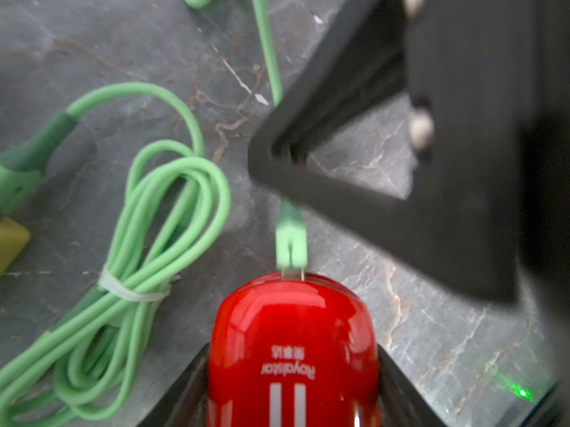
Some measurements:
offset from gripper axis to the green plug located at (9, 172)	8 centimetres to the left and 7 centimetres up.
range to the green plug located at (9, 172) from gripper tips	11 centimetres.
